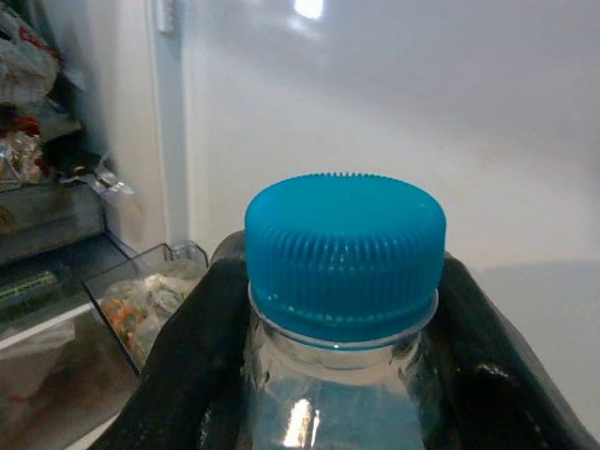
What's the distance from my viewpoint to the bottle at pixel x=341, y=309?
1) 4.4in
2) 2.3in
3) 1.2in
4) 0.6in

2

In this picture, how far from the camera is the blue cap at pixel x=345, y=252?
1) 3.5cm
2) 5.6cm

2

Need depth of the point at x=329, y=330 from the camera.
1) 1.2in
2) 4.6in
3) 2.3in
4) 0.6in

3

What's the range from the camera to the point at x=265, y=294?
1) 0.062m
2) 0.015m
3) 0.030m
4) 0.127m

1

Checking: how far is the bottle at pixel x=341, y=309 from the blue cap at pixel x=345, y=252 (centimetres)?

0.9cm.

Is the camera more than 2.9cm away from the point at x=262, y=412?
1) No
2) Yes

2

